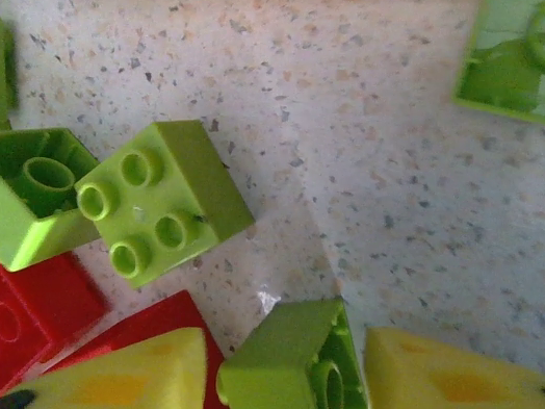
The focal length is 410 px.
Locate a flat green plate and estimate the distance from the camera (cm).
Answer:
(542, 42), 7.0 cm

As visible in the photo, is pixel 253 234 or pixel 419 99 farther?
pixel 253 234

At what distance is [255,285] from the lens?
0.113m

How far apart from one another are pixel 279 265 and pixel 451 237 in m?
0.043

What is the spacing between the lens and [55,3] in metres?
0.118

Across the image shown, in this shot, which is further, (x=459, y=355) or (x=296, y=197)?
(x=296, y=197)

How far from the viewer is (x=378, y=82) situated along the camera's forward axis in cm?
8.9

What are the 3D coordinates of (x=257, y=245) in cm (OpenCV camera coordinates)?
(-0.4, 1.1, 11.0)

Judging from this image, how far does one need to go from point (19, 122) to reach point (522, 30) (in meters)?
0.143

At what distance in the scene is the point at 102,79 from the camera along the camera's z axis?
0.118m

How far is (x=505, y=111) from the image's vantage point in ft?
0.227

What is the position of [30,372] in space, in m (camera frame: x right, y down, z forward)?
(-0.075, 0.052, 0.127)

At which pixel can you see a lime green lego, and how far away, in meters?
[277,375], 0.078 meters

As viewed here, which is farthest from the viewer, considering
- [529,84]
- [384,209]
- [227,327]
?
[227,327]

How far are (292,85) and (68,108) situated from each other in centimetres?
7.3

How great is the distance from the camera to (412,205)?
92mm

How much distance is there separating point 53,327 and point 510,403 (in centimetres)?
11.3

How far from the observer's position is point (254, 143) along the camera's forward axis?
0.341ft

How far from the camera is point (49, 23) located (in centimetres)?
12.0
